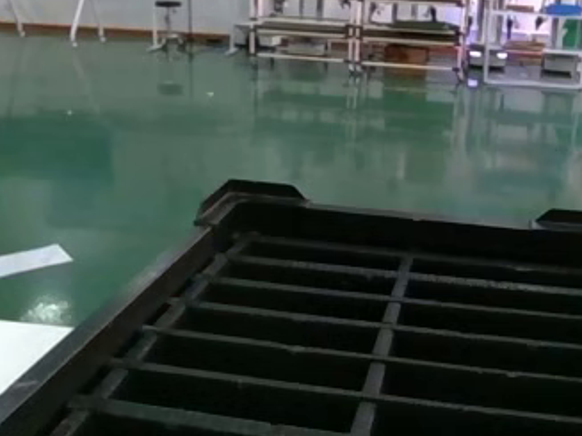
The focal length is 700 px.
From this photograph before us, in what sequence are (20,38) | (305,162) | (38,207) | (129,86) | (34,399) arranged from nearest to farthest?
(34,399), (38,207), (305,162), (129,86), (20,38)

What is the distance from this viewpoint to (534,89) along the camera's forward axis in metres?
6.868

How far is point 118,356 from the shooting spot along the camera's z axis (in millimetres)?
428

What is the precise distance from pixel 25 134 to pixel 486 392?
4609 mm

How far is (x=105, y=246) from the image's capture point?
112.24 inches

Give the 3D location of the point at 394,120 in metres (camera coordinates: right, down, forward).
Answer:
(0.800, -0.759, 5.336)

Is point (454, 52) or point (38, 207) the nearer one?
point (38, 207)

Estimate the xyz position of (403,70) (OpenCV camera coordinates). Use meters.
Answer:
(1.188, -1.570, 7.275)

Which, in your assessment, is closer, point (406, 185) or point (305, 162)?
point (406, 185)

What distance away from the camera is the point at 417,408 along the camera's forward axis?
0.370m

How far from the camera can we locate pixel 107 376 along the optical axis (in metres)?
0.408

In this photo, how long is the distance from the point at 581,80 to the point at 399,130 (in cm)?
277.2

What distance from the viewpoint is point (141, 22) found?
8069 mm

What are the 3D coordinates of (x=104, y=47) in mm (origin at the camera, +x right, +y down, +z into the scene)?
(-2064, -1914, 8035)

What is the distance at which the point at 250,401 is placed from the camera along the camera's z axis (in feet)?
1.294

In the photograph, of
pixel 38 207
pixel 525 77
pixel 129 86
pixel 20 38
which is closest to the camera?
pixel 38 207

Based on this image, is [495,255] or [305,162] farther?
[305,162]

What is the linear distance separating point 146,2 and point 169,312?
8.067 meters

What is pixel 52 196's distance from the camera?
3.426m

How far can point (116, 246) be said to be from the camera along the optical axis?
2851mm

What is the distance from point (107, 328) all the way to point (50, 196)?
125.11 inches

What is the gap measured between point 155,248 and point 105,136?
2002 millimetres

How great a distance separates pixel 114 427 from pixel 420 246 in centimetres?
28.2
